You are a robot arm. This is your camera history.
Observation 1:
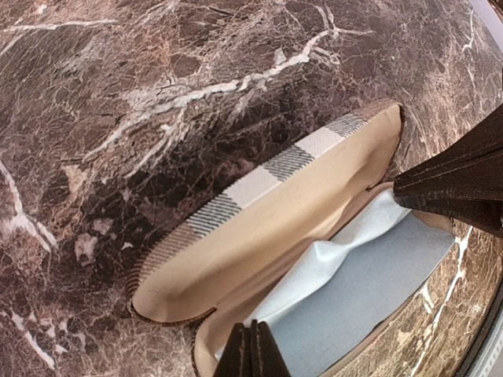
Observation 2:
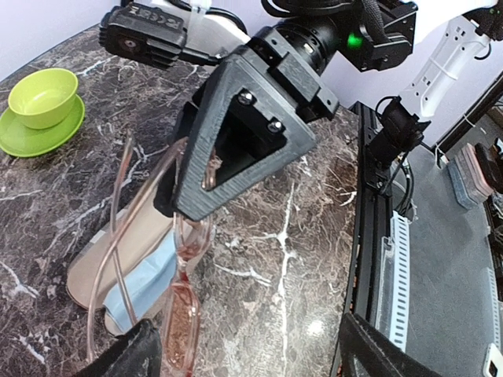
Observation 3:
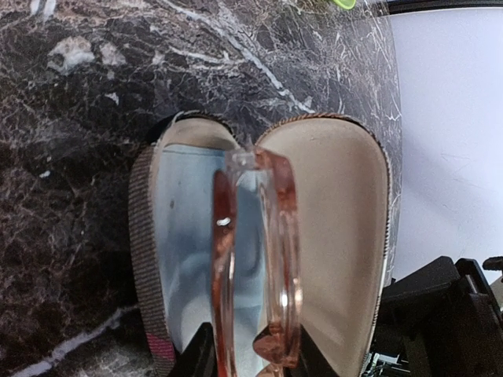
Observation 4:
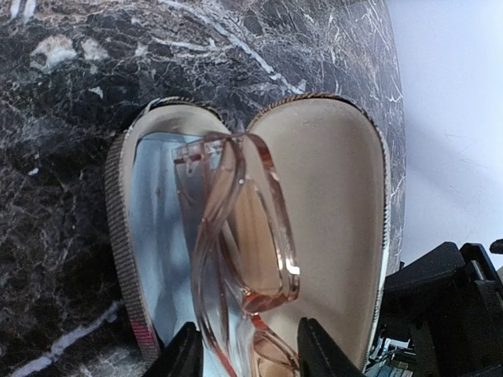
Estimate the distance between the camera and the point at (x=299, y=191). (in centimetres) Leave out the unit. 10.1
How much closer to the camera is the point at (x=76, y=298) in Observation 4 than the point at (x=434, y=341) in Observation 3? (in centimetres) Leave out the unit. 3.8
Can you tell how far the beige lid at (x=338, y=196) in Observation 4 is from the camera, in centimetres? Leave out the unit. 9.4
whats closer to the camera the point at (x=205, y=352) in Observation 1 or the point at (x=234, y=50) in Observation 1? point at (x=205, y=352) in Observation 1
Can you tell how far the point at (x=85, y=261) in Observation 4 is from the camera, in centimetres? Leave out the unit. 8.2
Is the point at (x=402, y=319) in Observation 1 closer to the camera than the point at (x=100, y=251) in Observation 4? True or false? false
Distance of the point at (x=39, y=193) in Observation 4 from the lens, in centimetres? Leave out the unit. 7.0
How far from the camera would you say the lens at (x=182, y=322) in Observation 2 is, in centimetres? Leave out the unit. 13.2
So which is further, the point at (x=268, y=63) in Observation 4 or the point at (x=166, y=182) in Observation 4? point at (x=268, y=63) in Observation 4
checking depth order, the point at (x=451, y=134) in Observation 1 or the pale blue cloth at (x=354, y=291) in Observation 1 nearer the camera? pale blue cloth at (x=354, y=291) in Observation 1
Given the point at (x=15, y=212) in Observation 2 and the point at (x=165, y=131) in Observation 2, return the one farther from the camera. point at (x=165, y=131) in Observation 2
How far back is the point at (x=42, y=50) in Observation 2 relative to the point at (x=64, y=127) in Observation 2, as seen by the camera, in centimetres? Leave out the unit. 10.4
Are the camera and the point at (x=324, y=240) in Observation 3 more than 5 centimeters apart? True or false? true
